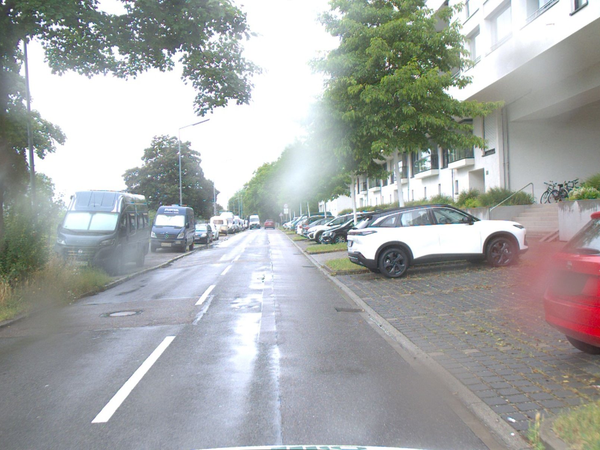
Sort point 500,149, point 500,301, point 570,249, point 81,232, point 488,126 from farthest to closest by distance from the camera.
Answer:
point 488,126 > point 500,149 > point 81,232 > point 500,301 > point 570,249

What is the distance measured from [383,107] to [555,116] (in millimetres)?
18340

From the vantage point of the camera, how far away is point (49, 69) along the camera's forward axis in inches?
646

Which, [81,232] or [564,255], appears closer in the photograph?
[564,255]

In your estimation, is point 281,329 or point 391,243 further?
point 391,243

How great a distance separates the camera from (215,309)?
10747mm

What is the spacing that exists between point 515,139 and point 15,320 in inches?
1116

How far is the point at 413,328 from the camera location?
8433 millimetres

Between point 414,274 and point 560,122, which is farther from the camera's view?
point 560,122

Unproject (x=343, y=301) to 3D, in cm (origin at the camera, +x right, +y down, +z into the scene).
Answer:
(83, 139, 1157)

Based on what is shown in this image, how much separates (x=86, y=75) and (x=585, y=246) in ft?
46.0

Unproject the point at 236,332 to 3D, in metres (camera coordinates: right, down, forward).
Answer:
(-0.89, 1.43, 8.44)

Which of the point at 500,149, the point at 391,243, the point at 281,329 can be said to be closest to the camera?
the point at 281,329

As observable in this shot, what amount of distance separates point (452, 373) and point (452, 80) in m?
14.6

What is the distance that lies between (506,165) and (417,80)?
16.9 metres

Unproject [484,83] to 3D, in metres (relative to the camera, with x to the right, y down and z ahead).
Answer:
(8.39, -6.11, 27.65)

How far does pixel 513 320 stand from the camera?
8377mm

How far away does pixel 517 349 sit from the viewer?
675 centimetres

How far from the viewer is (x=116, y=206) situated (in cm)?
2019

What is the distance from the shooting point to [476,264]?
16.0 m

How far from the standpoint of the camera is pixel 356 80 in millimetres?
17316

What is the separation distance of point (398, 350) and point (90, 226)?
48.9ft

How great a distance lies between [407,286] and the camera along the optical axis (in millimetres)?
12961
